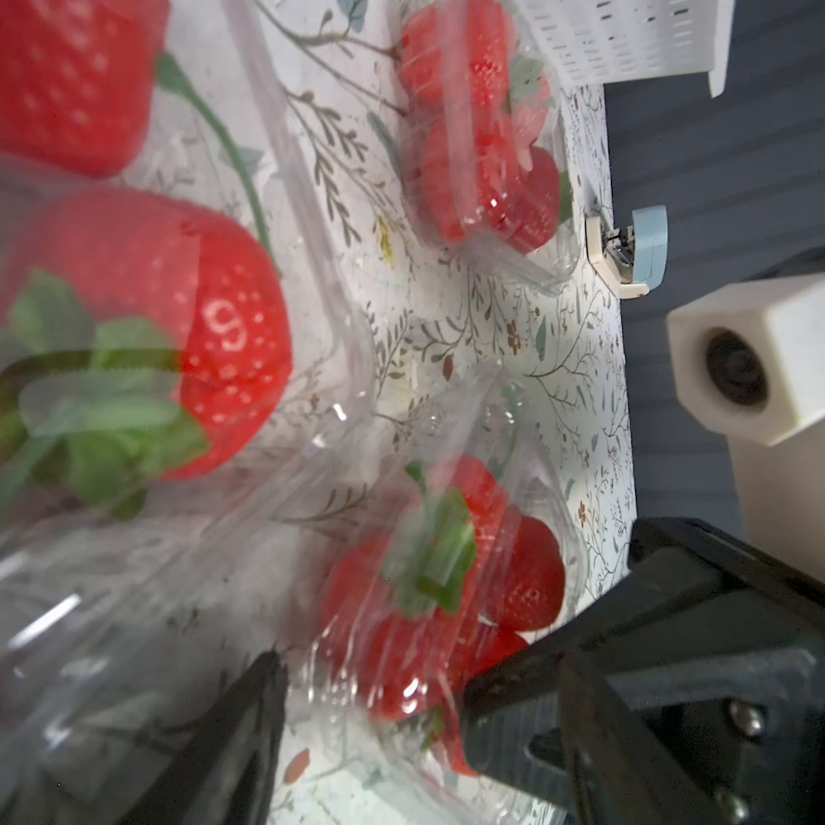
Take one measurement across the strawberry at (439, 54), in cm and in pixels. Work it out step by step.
Actual size: about 4.0 cm
Edge pixels: (398, 54), (510, 54)
Size in the image = 510 - 398 = 112 px
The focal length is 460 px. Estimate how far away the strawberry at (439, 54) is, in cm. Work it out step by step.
Depth = focal length * actual size / size in the image = 460 * 4.0 / 112 = 16.4 cm
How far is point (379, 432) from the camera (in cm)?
14.8
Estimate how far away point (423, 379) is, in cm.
17.3
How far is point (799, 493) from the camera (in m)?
0.119
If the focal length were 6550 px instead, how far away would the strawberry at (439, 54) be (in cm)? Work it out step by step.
Depth = focal length * actual size / size in the image = 6550 * 4.0 / 112 = 233.9 cm
